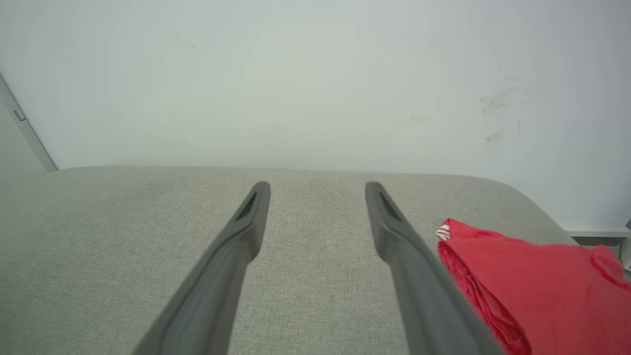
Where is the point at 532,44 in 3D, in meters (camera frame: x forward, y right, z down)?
(0.501, 0.479, -0.282)

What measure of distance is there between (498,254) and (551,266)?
52 mm

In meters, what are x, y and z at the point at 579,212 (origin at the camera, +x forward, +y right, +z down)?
(0.682, 0.805, 0.119)

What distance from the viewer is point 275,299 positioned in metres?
0.251

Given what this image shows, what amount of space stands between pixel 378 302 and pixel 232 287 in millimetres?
228

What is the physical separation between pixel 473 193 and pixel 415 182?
0.099m

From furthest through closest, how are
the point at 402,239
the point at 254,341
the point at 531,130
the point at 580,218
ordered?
the point at 580,218, the point at 531,130, the point at 254,341, the point at 402,239

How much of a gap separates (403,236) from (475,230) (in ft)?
1.010

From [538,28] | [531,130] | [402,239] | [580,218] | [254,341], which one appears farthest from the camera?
[580,218]

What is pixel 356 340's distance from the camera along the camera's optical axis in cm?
21.8

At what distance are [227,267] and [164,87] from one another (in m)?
0.737

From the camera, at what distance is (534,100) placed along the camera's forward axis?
553mm

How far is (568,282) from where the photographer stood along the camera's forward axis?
227 mm

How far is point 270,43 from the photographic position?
0.562 m

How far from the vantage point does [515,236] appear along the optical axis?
0.328m

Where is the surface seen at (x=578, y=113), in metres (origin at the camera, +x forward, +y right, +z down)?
(0.554, 0.651, -0.146)

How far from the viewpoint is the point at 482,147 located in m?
0.622

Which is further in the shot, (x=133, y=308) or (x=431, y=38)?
(x=431, y=38)

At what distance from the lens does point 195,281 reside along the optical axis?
0.061 metres

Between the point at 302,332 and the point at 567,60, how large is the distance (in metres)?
0.761

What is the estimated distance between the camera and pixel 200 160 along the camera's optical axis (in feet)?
2.435

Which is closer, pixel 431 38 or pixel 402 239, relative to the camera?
pixel 402 239
